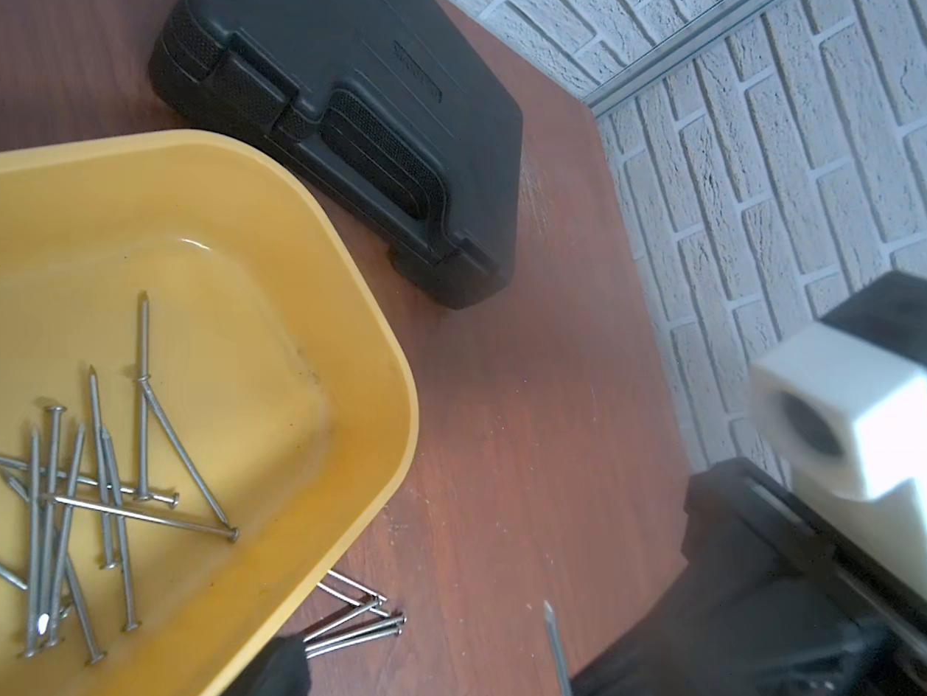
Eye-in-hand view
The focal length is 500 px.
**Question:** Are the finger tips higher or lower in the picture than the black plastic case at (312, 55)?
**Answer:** lower

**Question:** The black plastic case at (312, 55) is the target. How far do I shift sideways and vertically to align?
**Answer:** left: 8.9 cm; up: 10.7 cm

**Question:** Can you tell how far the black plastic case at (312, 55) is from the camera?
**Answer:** 25.7 cm

